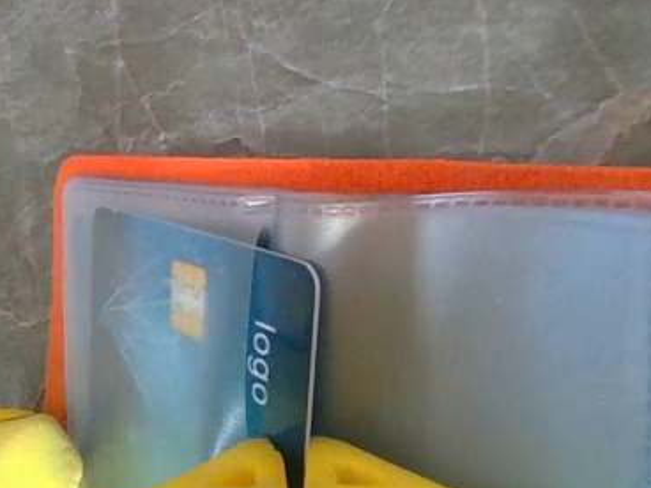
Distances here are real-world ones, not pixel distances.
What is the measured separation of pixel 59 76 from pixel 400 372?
91mm

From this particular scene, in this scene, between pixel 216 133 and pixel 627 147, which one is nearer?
pixel 627 147

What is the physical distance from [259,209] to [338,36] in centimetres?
2.8

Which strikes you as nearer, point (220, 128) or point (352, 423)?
point (352, 423)

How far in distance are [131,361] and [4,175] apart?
0.055 metres

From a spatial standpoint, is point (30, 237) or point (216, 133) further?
point (30, 237)

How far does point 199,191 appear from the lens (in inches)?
4.26

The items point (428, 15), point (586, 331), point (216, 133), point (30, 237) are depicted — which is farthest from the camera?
point (30, 237)

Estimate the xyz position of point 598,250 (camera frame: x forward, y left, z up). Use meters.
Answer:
(0.071, -0.028, -0.001)

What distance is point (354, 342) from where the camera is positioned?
88 millimetres

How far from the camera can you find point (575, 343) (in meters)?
0.073

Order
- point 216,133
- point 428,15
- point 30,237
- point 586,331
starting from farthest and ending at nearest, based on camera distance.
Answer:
1. point 30,237
2. point 216,133
3. point 428,15
4. point 586,331

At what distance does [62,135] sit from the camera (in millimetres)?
132

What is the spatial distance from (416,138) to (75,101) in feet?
0.233

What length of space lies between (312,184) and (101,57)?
0.180 feet

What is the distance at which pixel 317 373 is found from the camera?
0.092 metres

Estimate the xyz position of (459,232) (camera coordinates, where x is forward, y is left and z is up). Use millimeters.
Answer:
(79, -15, 1)

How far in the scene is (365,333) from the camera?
87mm

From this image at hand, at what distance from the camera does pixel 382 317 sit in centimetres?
8.5

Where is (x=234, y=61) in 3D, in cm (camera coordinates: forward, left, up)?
(11.0, 1.5, 2.9)

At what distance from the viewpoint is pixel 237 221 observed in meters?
0.101

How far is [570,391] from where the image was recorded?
0.242ft

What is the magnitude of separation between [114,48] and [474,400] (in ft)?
0.290
